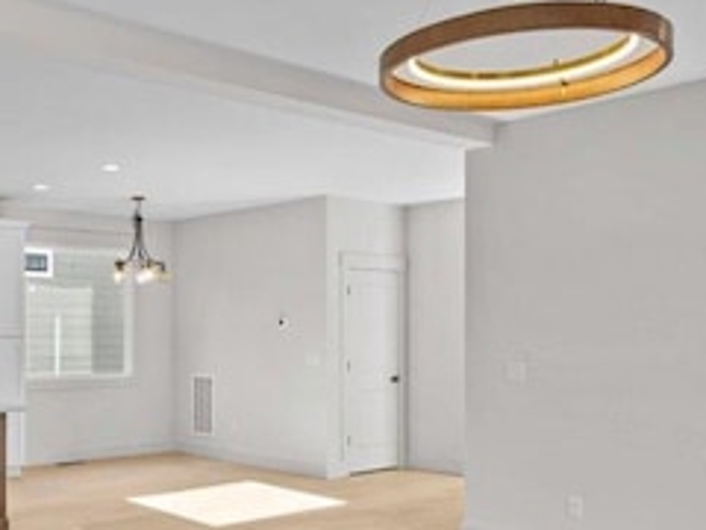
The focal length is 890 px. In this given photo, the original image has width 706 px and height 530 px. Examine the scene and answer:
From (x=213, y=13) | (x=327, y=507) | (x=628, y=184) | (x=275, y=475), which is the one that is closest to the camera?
(x=213, y=13)

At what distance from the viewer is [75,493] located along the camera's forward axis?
7.41 m

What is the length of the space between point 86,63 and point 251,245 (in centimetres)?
571

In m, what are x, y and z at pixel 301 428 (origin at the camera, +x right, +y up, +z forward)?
(-0.55, -1.65, 8.82)

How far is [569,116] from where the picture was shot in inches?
226

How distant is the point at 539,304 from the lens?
19.1 ft

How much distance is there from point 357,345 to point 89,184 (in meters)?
3.12

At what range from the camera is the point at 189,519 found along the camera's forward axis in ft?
21.2

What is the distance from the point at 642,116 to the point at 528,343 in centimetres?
149

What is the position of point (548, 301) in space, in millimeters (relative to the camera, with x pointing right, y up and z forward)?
(1170, -248, 5783)

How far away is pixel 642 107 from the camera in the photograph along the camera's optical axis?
5.45m

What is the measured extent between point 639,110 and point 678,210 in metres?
0.63

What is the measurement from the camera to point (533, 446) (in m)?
5.79

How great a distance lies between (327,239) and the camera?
877 cm

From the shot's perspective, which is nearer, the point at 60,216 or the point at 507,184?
the point at 507,184

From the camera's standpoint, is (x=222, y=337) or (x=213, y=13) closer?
(x=213, y=13)

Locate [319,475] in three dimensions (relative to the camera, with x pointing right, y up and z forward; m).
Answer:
(-0.36, -2.07, 8.63)

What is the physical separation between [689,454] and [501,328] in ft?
4.52

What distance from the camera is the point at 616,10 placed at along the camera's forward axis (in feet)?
8.31

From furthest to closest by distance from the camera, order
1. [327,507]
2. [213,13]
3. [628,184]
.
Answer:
[327,507] → [628,184] → [213,13]

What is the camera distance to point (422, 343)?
9.48m

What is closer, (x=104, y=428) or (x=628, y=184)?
(x=628, y=184)

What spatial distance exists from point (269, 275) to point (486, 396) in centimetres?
379
